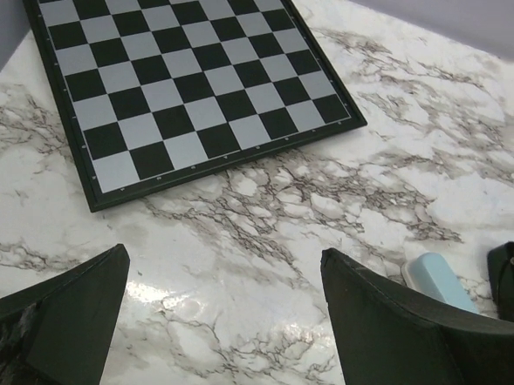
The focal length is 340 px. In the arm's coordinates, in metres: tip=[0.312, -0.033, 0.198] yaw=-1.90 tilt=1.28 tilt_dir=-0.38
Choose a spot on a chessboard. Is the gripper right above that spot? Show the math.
Chessboard: pixel (176, 91)
Going straight down, the gripper lands at: (195, 308)
Error right in the image ≈ -0.033 m
Error up in the image ≈ 0.223 m
Image right, in the arm's axes = (cos(yaw), sin(yaw)) = (cos(-1.90), sin(-1.90)) = (-0.323, -0.946)
Image up, in the arm's axes = (-sin(yaw), cos(yaw)) = (0.946, -0.323)
Move = error right × image right + error up × image up = -0.033 × (-0.323, -0.946) + 0.223 × (0.946, -0.323) = (0.222, -0.041) m
Goal = tip + move = (0.312, -0.033) + (0.222, -0.041) = (0.534, -0.074) m
Length of the move = √(0.222² + (-0.041)²) = 0.226 m
Lined up (within 0.02 m)? 0.226 ≥ 0.02, so no
